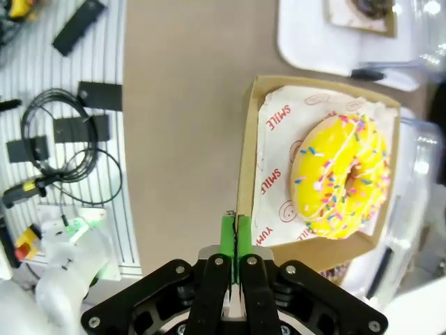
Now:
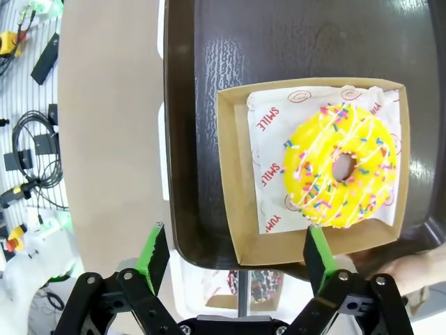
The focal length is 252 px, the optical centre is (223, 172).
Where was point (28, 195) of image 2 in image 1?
[44, 191]
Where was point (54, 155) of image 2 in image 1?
[82, 144]
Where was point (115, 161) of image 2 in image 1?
[205, 157]
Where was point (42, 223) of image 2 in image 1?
[67, 224]
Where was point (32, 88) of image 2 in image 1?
[51, 61]
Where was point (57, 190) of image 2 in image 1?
[84, 184]
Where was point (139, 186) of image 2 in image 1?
[232, 184]
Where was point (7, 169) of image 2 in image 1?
[11, 161]
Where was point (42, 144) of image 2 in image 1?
[65, 130]
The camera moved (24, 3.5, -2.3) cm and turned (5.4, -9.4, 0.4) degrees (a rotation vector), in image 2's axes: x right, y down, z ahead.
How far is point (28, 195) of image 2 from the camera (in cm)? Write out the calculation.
Match in image 1: (44, 191)
Lens distortion: too large to triangulate
Depth by eye ≈ 61.5 cm
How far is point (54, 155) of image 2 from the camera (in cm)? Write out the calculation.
Match in image 1: (82, 144)
Lens distortion: too large to triangulate
Depth by eye ≈ 60.2 cm
